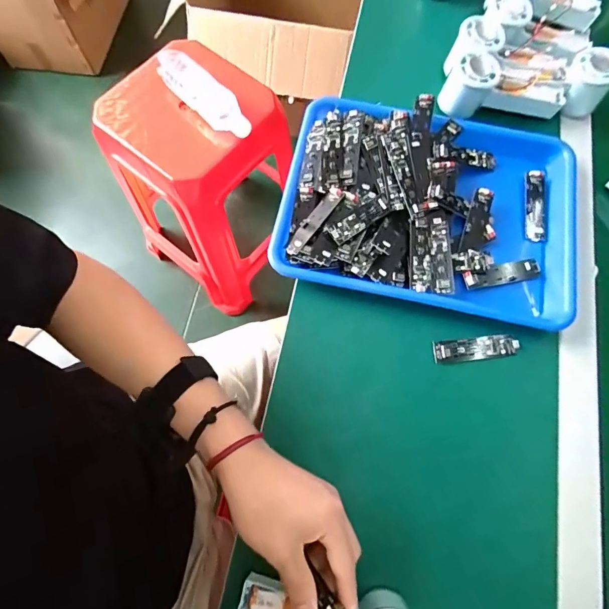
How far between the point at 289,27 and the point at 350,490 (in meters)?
1.12

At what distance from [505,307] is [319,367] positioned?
213 millimetres

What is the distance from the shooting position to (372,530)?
385 millimetres

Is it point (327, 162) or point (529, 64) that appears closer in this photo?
point (327, 162)

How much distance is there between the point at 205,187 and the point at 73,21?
1.05m

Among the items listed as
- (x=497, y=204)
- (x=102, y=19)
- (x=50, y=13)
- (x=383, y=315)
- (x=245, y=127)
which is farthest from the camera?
(x=102, y=19)

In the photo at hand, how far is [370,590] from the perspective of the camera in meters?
0.35

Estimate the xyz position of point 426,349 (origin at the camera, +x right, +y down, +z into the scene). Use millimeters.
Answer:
(132, 49, 425)

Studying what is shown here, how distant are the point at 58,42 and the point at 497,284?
1.64 m

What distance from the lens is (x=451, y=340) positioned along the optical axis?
423mm

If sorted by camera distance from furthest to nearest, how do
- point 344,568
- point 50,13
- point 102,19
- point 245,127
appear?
point 102,19, point 50,13, point 245,127, point 344,568

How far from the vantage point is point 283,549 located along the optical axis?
0.28 metres

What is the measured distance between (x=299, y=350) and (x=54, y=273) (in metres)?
0.24

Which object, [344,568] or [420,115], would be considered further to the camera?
[420,115]

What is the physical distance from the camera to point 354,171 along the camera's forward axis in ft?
1.51

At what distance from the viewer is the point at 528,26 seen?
51.8 centimetres

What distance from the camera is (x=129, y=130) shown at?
807 millimetres

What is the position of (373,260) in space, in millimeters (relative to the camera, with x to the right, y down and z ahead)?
(78, -50, 445)

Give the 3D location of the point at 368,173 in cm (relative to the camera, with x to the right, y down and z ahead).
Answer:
(7.6, -15.3, 46.0)

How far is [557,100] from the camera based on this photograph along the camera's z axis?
1.671ft

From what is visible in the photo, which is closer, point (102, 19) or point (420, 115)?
point (420, 115)

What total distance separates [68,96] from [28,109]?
0.607ft

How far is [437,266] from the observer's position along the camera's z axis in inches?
17.35
